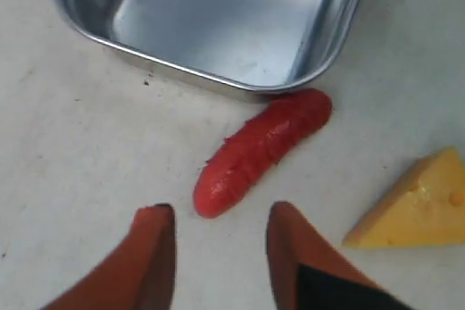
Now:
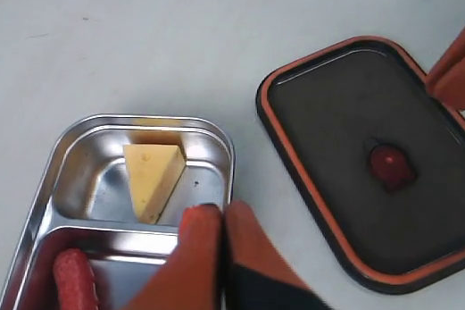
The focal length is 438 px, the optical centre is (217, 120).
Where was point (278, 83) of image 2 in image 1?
out of view
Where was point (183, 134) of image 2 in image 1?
out of view
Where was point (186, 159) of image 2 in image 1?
out of view
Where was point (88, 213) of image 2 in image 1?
out of view
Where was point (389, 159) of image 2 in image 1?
out of view
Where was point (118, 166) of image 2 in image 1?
out of view
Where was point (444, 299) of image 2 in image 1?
out of view
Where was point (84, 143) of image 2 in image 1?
out of view
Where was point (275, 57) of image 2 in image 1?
out of view
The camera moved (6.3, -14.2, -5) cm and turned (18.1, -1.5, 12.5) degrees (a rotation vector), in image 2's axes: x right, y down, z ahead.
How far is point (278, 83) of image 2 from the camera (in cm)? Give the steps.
Same point in image 1: out of view, so can't triangulate
Estimated depth ≈ 43.1 cm
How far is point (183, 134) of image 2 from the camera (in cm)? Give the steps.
Same point in image 1: out of view, so can't triangulate
Estimated depth ≈ 37.3 cm
